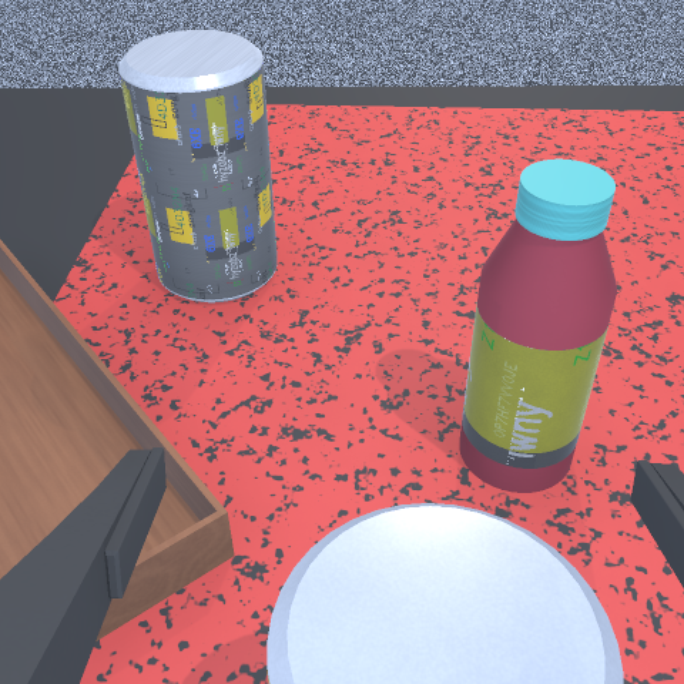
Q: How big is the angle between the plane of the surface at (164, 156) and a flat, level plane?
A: Roughly 90°.
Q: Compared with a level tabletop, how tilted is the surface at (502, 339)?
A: Roughly 89°.
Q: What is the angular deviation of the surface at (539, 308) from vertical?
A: Roughly 23°.
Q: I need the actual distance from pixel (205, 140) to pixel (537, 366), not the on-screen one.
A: Roughly 7.1 in.
